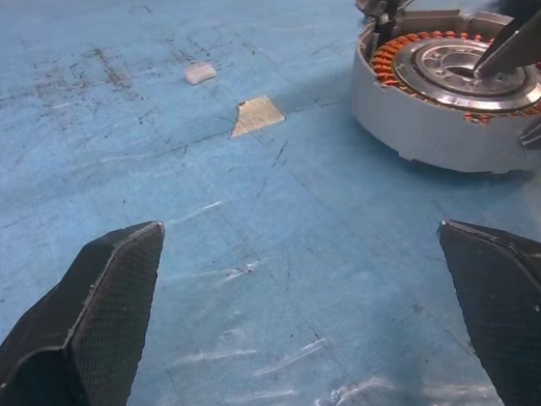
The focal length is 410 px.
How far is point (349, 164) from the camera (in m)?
0.170
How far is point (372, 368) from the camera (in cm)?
11.0
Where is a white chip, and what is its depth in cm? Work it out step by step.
Location: (199, 70)
Endpoints: (186, 77), (212, 66)
Span in the image = √((212 - 186)² + (77 - 66)²) = 28 px
Real span ≈ 1.6 cm
Depth = focal length · real span / span in the image = 410 · 1.6 / 28 = 23.4 cm
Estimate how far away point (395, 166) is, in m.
0.169
